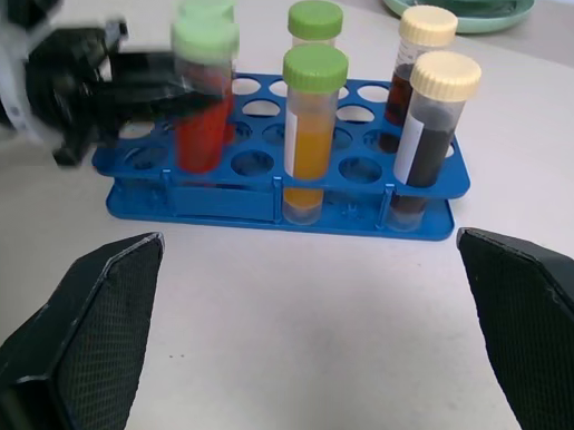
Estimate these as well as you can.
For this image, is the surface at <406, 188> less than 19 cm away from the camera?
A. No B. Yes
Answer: A.
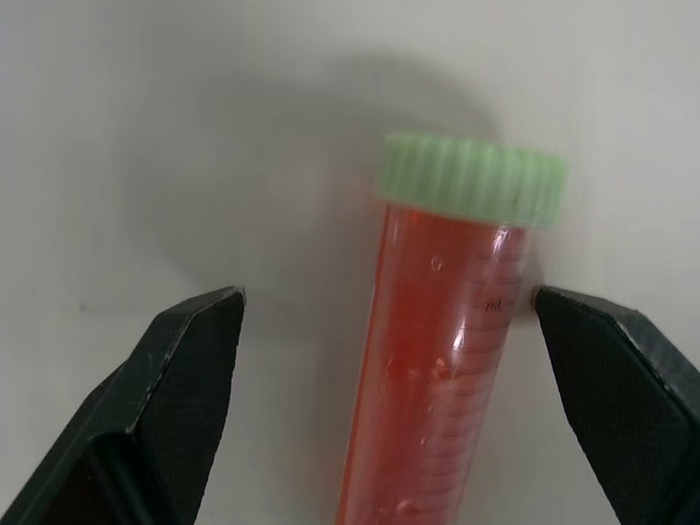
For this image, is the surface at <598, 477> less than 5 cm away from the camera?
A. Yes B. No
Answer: B.
